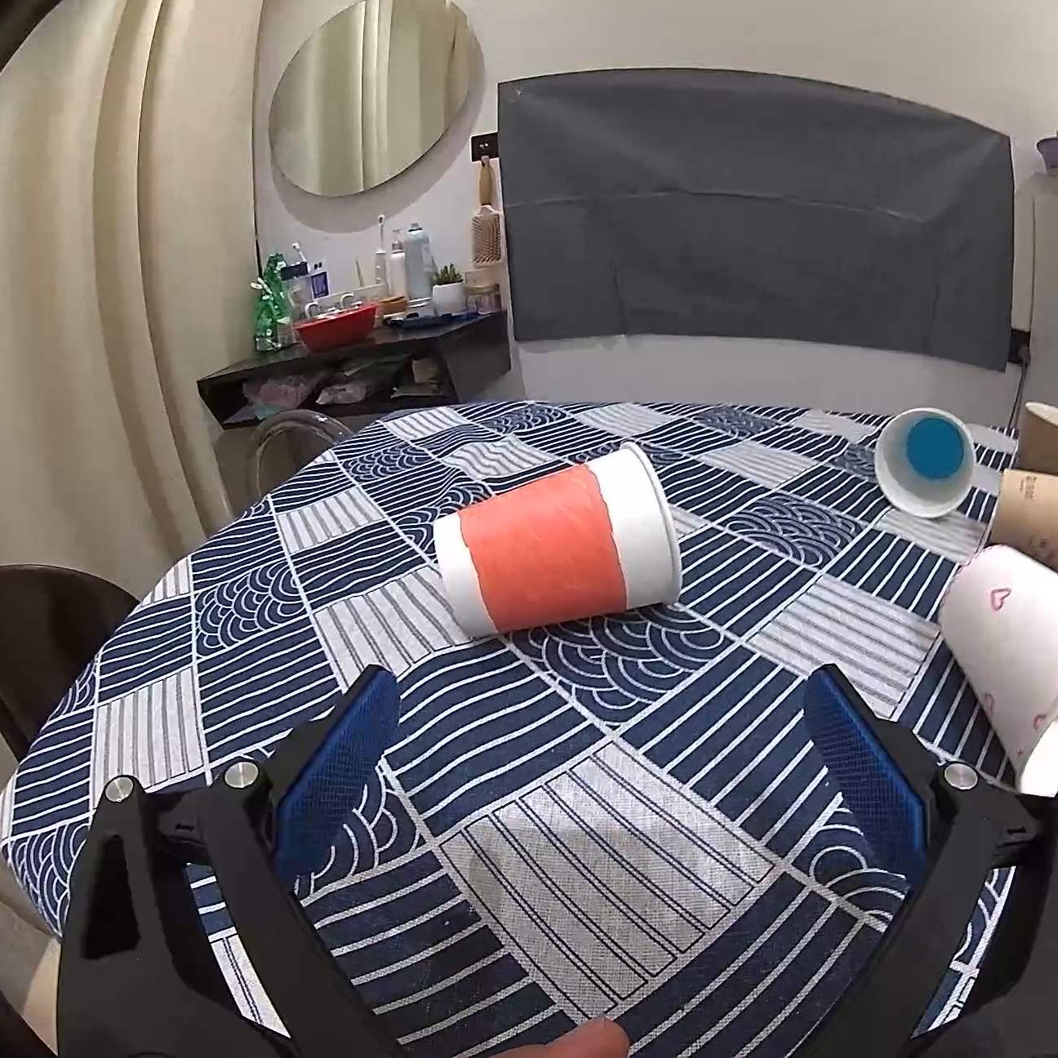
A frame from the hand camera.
Width across the orange-banded cup, please. (in centimetres) Digits only.
=> 5.9
How long is the orange-banded cup, in centimetres? Digits only.
=> 9.0
Say which is more distant from the camera: the orange-banded cup or the blue patterned cloth.
=> orange-banded cup
